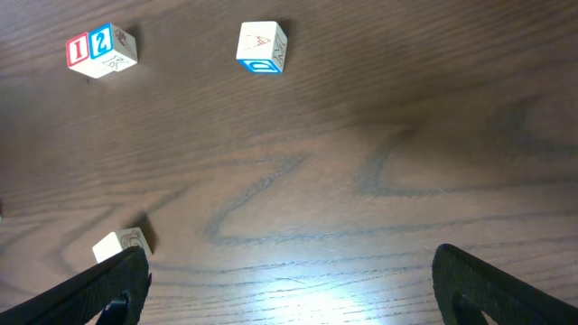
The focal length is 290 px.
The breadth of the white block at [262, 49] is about thirty-nine millimetres.
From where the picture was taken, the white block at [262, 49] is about two hundred twenty-three millimetres away.
